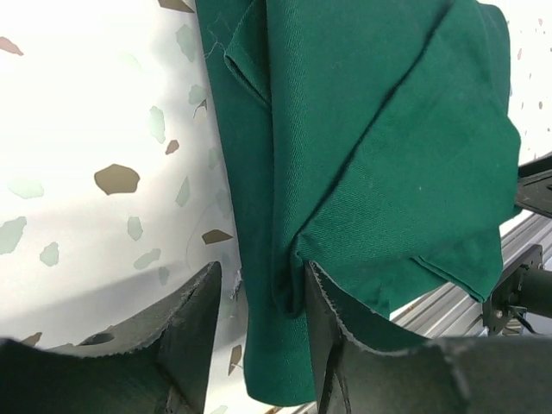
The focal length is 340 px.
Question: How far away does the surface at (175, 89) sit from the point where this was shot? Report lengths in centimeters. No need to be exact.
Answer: 17 centimeters

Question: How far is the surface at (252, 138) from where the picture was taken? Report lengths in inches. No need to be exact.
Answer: 6 inches

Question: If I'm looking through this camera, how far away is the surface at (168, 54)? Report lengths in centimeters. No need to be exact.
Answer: 16 centimeters

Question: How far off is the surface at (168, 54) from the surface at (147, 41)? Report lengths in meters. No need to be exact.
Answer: 0.01 meters

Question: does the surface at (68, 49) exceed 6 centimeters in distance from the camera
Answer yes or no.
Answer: Yes

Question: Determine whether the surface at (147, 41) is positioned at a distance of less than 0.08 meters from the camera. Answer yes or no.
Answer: No

